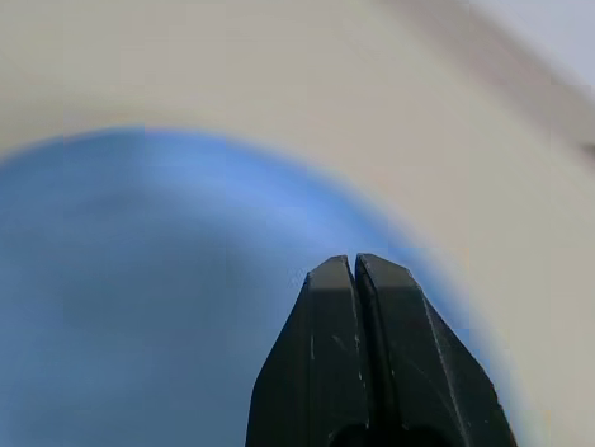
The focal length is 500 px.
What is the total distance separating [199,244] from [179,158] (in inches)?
1.61

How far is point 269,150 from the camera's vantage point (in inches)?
9.27

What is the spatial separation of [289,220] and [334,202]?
28 millimetres

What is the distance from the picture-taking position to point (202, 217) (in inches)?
7.49

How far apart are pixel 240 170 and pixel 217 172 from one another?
10mm

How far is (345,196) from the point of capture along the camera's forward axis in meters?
0.234

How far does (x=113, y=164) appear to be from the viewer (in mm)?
185

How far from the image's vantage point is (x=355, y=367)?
0.065 metres

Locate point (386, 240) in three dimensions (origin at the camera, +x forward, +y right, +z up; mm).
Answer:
(228, 40, -8)

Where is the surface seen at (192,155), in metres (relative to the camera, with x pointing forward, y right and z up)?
(0.205, -0.043, 0.028)

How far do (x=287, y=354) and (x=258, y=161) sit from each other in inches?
6.16

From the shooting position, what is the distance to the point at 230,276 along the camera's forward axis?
0.179 meters

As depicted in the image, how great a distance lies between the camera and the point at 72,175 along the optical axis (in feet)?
0.568

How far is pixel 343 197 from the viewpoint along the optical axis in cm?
23.2

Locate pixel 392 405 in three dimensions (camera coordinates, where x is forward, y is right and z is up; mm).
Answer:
(61, 12, -22)

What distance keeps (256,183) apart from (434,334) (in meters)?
0.150

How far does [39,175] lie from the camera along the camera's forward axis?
0.547ft

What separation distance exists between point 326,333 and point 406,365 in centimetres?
1.2
